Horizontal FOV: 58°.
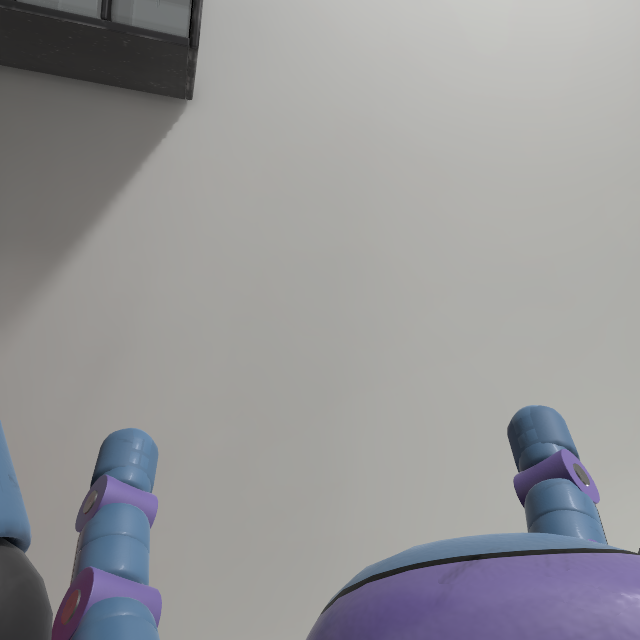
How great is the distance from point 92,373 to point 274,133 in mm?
350

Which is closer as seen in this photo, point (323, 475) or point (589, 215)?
point (323, 475)

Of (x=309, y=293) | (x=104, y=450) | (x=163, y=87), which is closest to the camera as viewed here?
(x=104, y=450)

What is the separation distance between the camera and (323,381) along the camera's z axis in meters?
0.72

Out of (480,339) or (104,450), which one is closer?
(104,450)

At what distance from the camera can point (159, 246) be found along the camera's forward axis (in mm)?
658

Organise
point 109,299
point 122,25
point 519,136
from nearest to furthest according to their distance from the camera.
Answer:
1. point 122,25
2. point 109,299
3. point 519,136

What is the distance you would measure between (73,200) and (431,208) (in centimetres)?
42.9

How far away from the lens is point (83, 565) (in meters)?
0.17

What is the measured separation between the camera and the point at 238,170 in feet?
2.21

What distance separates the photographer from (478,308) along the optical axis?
30.18 inches

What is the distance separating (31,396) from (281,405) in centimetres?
28.4

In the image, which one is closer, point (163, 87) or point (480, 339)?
point (163, 87)

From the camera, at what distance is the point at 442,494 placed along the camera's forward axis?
777 mm

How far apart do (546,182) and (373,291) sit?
0.29 metres

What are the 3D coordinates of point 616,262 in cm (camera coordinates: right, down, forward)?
(42.2, -8.2, 81.5)

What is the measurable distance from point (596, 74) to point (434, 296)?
0.38 meters

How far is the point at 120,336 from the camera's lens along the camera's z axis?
0.66 meters

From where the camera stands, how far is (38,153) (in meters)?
0.62

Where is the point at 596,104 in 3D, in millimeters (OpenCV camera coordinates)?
(379, -296, 784)

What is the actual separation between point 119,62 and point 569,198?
1.940 ft

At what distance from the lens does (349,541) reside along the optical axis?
2.458ft

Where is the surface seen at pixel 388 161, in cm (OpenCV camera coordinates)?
(8.6, -19.9, 71.7)
